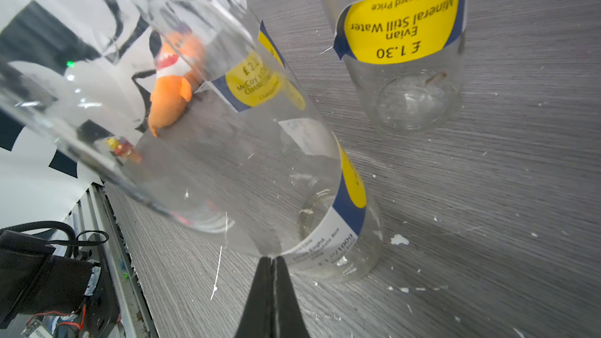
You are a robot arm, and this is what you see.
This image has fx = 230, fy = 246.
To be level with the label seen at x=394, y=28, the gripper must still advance 56 mm.
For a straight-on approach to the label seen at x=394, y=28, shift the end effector 57 mm right and 84 mm up.
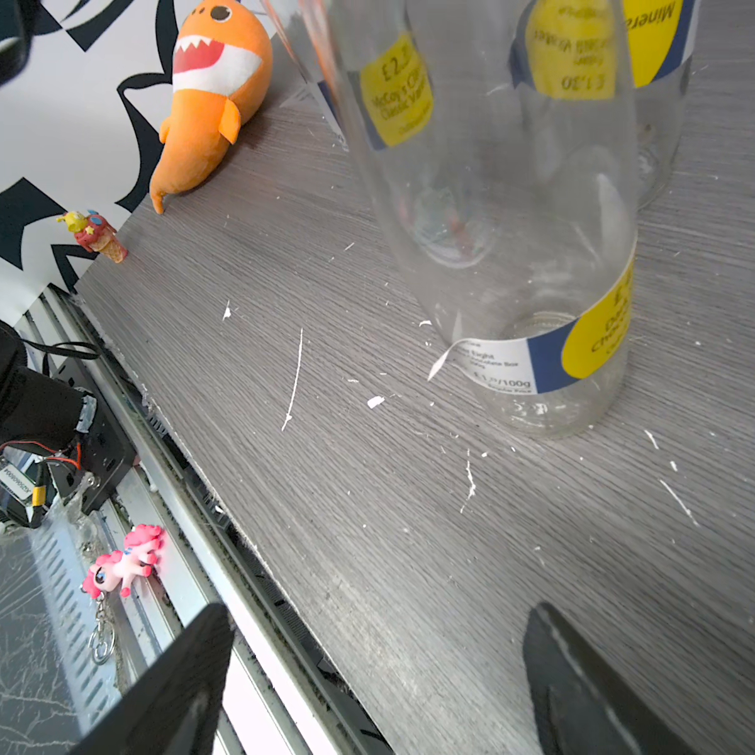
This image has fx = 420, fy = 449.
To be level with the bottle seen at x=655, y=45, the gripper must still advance 127 mm.
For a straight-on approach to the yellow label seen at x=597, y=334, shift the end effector 66 mm right and 41 mm up.
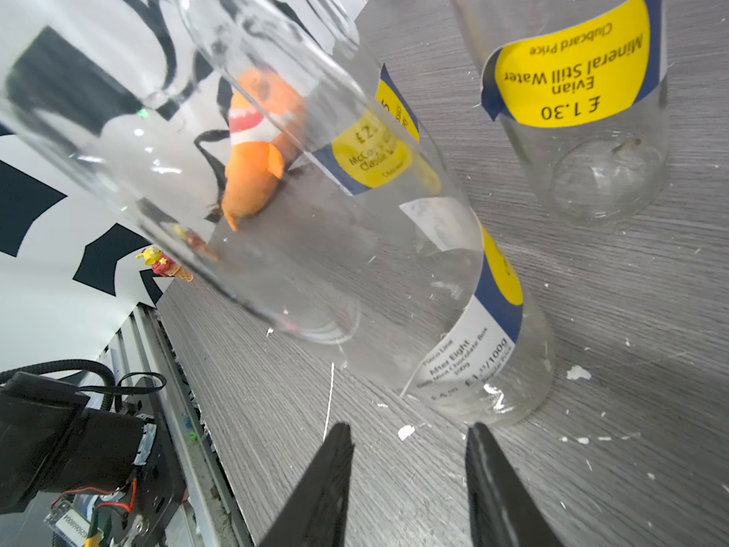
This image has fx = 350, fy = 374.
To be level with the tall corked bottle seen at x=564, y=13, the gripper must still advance 63 mm.
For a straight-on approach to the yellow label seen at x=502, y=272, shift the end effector 31 mm right and 21 mm up.
